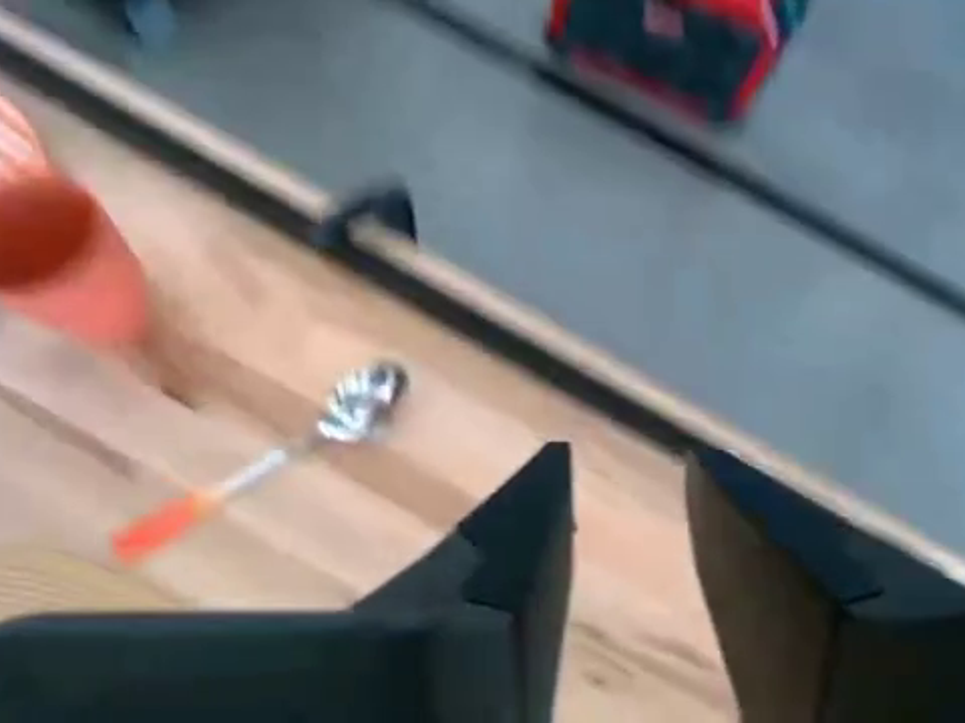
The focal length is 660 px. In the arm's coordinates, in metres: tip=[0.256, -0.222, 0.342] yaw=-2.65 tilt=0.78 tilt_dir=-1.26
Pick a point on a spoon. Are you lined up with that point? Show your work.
Spoon: at (366, 394)
Spot straight below the gripper: (497, 602)
Gap right in the image ≈ -0.097 m
Gap up in the image ≈ 0.134 m
Image right, in the arm's axes = (cos(yaw), sin(yaw)) = (cos(-2.65), sin(-2.65)) = (-0.882, -0.472)
Image up, in the arm's axes = (-sin(yaw), cos(yaw)) = (0.472, -0.882)
Move = gap right * image right + gap up * image up = -0.097 * (-0.882, -0.472) + 0.134 * (0.472, -0.882) = (0.149, -0.072) m
New position = tip + move = (0.256, -0.222) + (0.149, -0.072) = (0.405, -0.294) m
Length of the move = sqrt(0.149^2 + (-0.072)^2) = 0.165 m
Lined up (within 0.02 m)? 0.165 >= 0.02, so no
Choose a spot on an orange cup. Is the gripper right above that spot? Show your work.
Orange cup: at (37, 254)
Spot straight below the gripper: (497, 602)
Gap right in the image ≈ -0.289 m
Gap up in the image ≈ 0.187 m
Image right, in the arm's axes = (cos(yaw), sin(yaw)) = (cos(-2.65), sin(-2.65)) = (-0.882, -0.472)
Image up, in the arm's axes = (-sin(yaw), cos(yaw)) = (0.472, -0.882)
Move = gap right * image right + gap up * image up = -0.289 * (-0.882, -0.472) + 0.187 * (0.472, -0.882) = (0.343, -0.029) m
New position = tip + move = (0.256, -0.222) + (0.343, -0.029) = (0.599, -0.251) m
Length of the move = sqrt(0.343^2 + (-0.029)^2) = 0.344 m
Lined up (within 0.02 m)? 0.344 >= 0.02, so no
